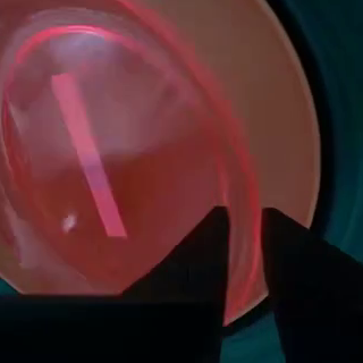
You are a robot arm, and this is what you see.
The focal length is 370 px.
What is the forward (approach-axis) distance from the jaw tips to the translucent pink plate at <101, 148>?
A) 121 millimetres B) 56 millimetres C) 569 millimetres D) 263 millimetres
B)
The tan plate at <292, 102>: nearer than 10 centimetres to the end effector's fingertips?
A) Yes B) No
A)
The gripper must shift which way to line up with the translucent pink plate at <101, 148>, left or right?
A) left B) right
A)
